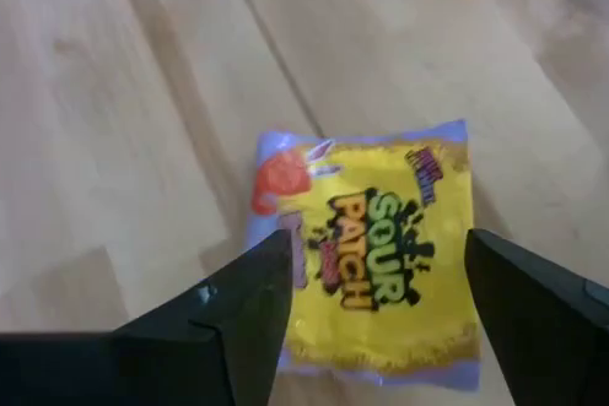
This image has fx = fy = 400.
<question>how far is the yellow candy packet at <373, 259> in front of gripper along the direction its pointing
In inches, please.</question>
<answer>0.4 inches.</answer>
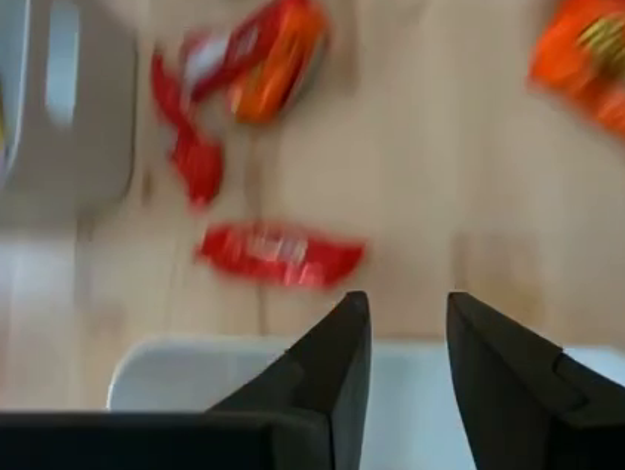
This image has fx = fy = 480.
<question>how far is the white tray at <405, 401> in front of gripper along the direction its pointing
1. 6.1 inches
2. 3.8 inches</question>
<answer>2</answer>
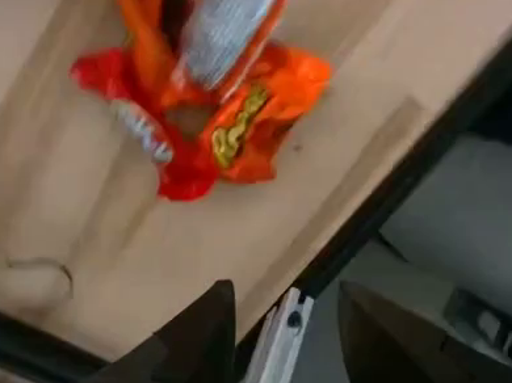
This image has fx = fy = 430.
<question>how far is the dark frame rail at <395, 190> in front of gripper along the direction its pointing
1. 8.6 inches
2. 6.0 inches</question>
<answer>2</answer>
